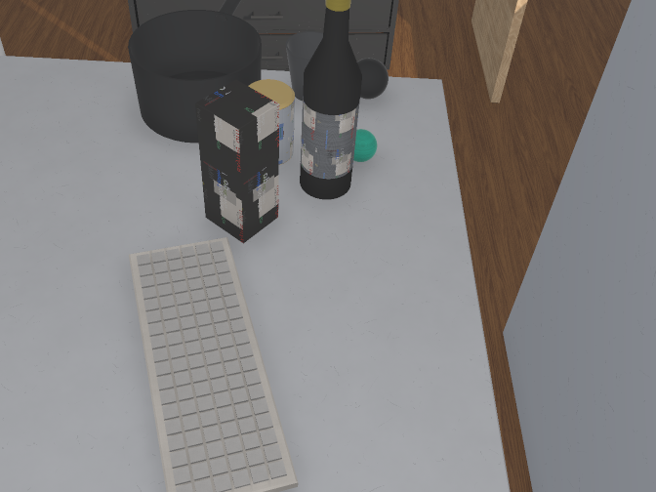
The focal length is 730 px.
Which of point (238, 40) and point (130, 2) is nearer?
point (238, 40)

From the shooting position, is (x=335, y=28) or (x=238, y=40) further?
(x=238, y=40)

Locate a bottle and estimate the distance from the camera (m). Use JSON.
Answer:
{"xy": [330, 108], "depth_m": 0.939}

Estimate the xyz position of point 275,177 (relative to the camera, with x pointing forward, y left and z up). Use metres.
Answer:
(0.964, 0.069, 0.091)

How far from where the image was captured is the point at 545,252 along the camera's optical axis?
5.071ft

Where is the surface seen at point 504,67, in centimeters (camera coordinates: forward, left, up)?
(240.9, -58.1, 58.7)

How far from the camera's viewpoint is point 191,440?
2.515ft

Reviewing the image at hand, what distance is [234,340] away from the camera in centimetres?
86.1

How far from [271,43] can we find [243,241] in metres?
1.64

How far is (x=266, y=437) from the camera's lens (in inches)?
30.46

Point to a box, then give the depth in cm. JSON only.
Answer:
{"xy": [239, 158], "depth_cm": 87.8}

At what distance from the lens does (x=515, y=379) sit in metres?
1.71

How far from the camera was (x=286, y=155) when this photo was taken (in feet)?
3.58

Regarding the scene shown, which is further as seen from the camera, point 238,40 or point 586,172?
point 586,172

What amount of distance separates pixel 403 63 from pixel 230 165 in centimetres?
188.0

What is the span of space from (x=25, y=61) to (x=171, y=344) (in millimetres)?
675

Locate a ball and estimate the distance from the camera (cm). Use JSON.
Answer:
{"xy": [364, 145], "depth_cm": 108.1}

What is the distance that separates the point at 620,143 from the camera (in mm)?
1199

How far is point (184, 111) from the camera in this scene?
1.08 metres

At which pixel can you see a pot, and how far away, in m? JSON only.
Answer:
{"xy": [189, 58], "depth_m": 1.230}

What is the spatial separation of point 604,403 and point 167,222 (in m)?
0.77
